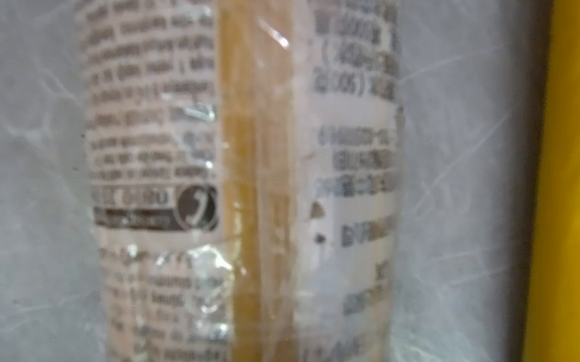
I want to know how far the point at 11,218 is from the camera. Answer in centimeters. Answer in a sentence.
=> From the look of it, the point at 11,218 is 8.3 cm from the camera.
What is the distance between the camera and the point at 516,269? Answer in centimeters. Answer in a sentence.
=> Seen from the camera, the point at 516,269 lies at a depth of 9.4 cm.
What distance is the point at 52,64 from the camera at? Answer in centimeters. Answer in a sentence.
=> The distance between the lens and the point at 52,64 is 8.3 cm.
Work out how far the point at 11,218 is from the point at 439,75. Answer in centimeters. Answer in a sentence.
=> The distance separating the point at 11,218 and the point at 439,75 is roughly 11.4 cm.
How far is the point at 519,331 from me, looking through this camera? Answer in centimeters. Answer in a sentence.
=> The distance from the camera to the point at 519,331 is 9.5 cm.
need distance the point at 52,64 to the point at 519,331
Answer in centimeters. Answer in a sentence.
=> Between the point at 52,64 and the point at 519,331, the distance is 13.8 cm.
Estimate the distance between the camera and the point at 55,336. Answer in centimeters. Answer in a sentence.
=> The camera is separated from the point at 55,336 by 8.5 cm.
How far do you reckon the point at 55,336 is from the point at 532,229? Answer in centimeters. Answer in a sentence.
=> The distance separating the point at 55,336 and the point at 532,229 is roughly 13.1 cm.
